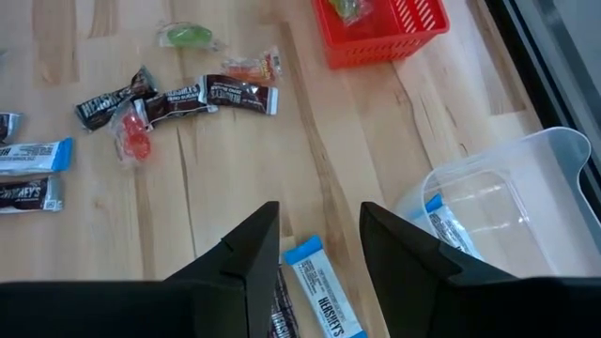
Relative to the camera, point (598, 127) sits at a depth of 29.2 cm.
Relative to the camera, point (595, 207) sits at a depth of 27.8 cm.
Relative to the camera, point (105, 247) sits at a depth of 25.8 cm.
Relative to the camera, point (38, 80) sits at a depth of 29.6 cm.
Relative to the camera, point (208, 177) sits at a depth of 27.8 cm.
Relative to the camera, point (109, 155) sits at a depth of 28.0 cm.
